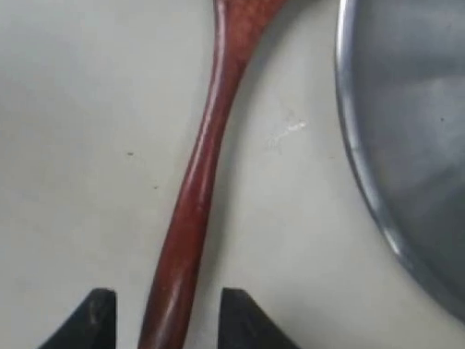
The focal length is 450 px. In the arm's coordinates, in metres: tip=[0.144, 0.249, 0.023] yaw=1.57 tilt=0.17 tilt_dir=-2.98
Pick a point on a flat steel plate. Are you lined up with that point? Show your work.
Flat steel plate: at (418, 118)
Where the gripper would land: (171, 287)
Offset right in the picture ≈ 0.075 m
Offset up in the picture ≈ 0.054 m
Picture right, in the arm's axes = (cos(yaw), sin(yaw)) = (cos(1.57), sin(1.57)) = (0.001, 1.000)
Picture up, in the arm's axes = (-sin(yaw), cos(yaw)) = (-1.000, 0.001)
Move = offset right × picture right + offset up × picture up = 0.075 × (0.001, 1.000) + 0.054 × (-1.000, 0.001) = (-0.054, 0.075) m
Goal = tip + move = (0.144, 0.249) + (-0.054, 0.075) = (0.090, 0.324) m
Length of the move = √((-0.054)² + 0.075²) = 0.092 m
Lined up (within 0.02 m)? 0.092 ≥ 0.02, so no
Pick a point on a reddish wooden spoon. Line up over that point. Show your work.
Reddish wooden spoon: at (194, 205)
Where the gripper would land: (171, 287)
Offset right in the picture ≈ 0.006 m
Offset up in the picture ≈ 0.026 m
Picture right, in the arm's axes = (cos(yaw), sin(yaw)) = (cos(1.57), sin(1.57)) = (0.001, 1.000)
Picture up, in the arm's axes = (-sin(yaw), cos(yaw)) = (-1.000, 0.001)
Move = offset right × picture right + offset up × picture up = 0.006 × (0.001, 1.000) + 0.026 × (-1.000, 0.001) = (-0.026, 0.006) m
Goal = tip + move = (0.144, 0.249) + (-0.026, 0.006) = (0.118, 0.255) m
Length of the move = √((-0.026)² + 0.006²) = 0.027 m
Already lined up (within 0.02 m)? 0.027 ≥ 0.02, so no
